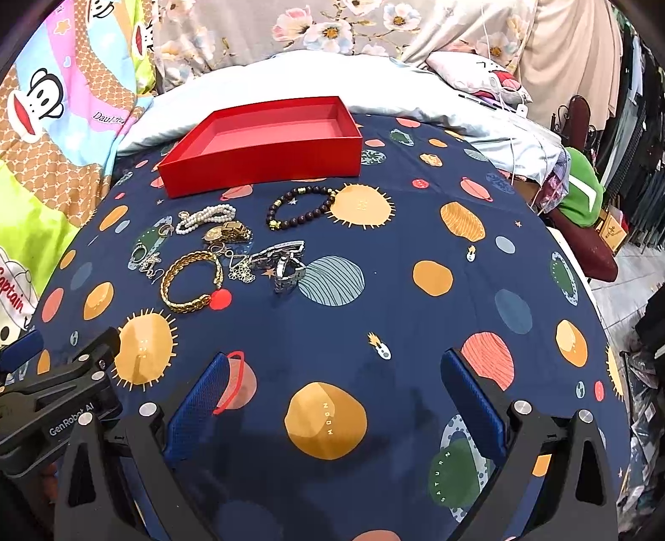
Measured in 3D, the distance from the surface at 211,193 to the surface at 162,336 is 185 mm.
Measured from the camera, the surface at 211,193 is 281 mm away.
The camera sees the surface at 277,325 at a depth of 175 mm.
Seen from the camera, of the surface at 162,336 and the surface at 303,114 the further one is the surface at 303,114.
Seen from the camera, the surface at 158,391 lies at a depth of 137 mm.
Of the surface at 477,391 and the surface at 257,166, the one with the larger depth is the surface at 257,166.
